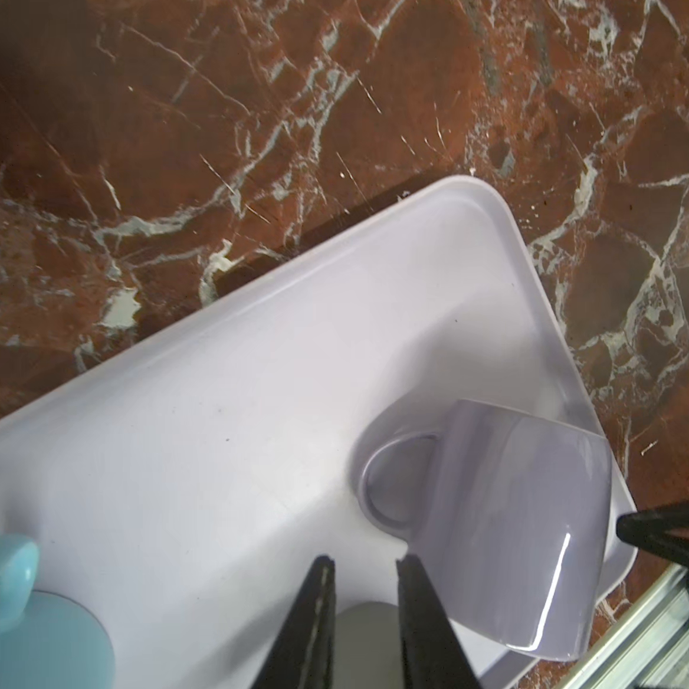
To get the teal mug at (5, 645) farther from the gripper, should someone slide it left or right in the camera image? Answer: left
To get farther from the teal mug at (5, 645), which way should the gripper slide sideways in the camera's view, left or right? Answer: right
